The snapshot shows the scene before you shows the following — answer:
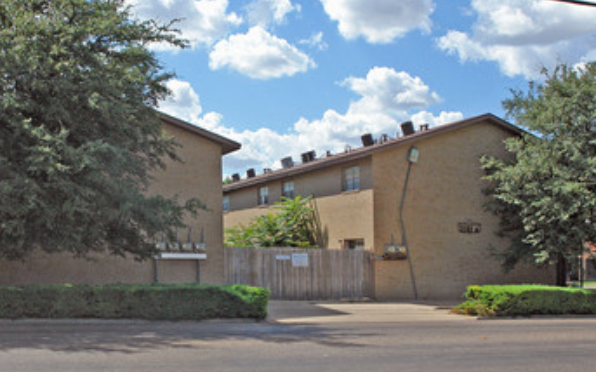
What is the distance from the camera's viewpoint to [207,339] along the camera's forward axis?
43.8 feet

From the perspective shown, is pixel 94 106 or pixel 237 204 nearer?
pixel 94 106

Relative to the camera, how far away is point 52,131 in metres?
16.8

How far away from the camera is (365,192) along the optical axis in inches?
1105

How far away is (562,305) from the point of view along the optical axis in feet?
74.4

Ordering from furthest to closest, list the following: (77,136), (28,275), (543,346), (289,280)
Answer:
(289,280) > (28,275) > (77,136) > (543,346)

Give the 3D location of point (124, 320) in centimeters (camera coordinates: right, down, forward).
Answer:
(-370, 287, 1551)

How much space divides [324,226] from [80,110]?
50.2 feet

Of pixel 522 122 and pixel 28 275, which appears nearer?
pixel 28 275

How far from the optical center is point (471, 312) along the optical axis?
21.7 metres

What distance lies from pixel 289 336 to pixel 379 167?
14.2m

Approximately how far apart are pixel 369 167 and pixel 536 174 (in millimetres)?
5721

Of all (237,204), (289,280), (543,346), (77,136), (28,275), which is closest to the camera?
(543,346)

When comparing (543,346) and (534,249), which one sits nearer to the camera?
(543,346)

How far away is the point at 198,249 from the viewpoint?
78.4 feet

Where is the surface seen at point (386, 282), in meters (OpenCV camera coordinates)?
(3.16, 3.50, 27.47)

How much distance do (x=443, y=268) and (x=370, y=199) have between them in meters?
4.08

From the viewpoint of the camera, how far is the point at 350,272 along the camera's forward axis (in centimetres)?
2689

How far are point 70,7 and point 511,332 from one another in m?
12.6

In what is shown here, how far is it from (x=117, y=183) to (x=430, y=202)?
15170 millimetres

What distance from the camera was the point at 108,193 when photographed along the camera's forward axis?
54.7 ft

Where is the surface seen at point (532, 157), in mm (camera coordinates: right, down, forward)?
(7904, -979, 26279)

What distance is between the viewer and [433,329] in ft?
56.0
